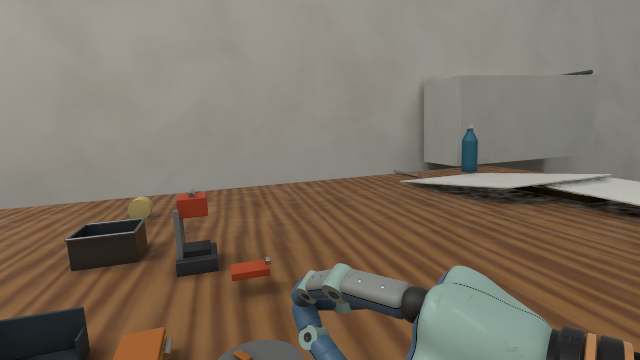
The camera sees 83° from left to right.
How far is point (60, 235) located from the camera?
91.5 centimetres

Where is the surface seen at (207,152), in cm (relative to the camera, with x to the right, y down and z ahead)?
(-54.7, -13.4, 174.7)

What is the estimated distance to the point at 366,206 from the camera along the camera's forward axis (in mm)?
1082

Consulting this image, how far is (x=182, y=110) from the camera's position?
66.49 inches

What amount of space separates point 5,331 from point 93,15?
1570mm

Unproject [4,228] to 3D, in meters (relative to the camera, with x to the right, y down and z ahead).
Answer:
(-0.889, 0.137, 1.013)

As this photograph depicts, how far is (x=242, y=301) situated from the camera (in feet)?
1.712

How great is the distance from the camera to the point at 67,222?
105.0 centimetres

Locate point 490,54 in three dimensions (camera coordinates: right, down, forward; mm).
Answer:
(1021, -752, 2154)

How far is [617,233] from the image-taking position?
29.18 inches

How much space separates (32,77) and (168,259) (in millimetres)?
1336

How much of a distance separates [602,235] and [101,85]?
183.0cm

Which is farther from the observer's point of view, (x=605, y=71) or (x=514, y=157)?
(x=605, y=71)

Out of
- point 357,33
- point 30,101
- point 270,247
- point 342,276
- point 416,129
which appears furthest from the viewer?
point 416,129

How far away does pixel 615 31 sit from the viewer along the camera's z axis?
2424mm

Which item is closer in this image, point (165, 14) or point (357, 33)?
point (165, 14)

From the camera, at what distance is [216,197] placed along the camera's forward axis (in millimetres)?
1335

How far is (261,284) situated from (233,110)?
132.7 cm

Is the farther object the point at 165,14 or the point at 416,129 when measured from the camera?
the point at 416,129

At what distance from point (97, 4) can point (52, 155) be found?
2.220 feet

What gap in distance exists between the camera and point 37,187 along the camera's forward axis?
5.108 ft

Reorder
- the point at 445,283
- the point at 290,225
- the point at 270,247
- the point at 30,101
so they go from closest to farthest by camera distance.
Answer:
the point at 445,283
the point at 270,247
the point at 290,225
the point at 30,101

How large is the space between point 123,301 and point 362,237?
1.527ft
